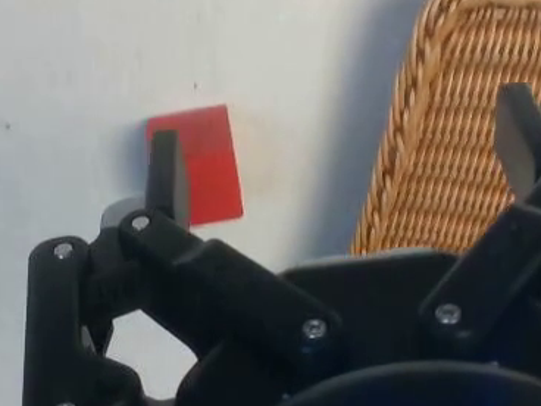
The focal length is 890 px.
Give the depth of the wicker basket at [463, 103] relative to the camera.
53.2 centimetres
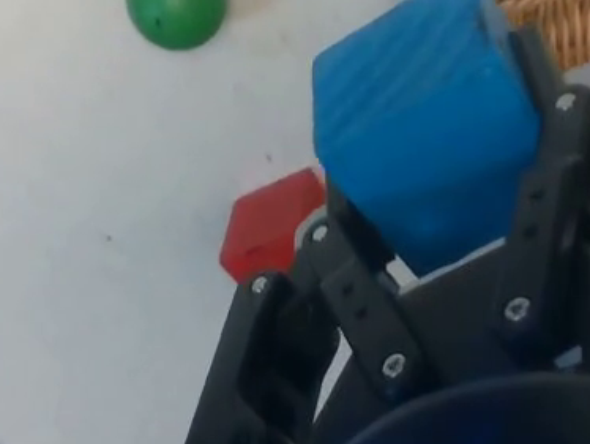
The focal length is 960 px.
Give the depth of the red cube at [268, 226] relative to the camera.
47.9 centimetres
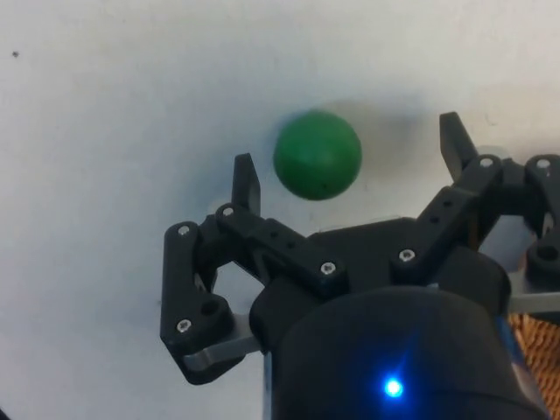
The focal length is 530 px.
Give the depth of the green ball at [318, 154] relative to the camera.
24.1 centimetres
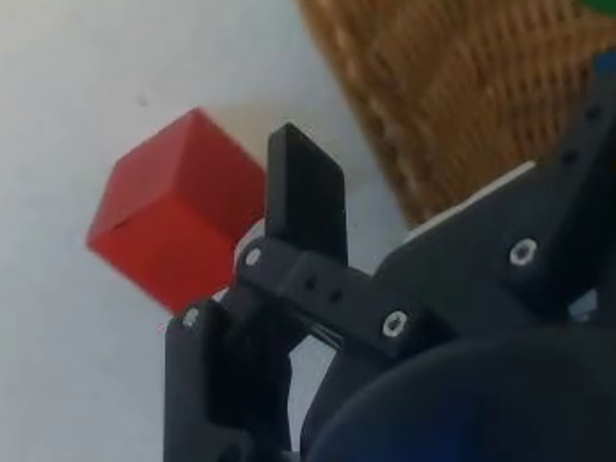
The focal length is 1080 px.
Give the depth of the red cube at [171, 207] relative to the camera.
38.9 centimetres
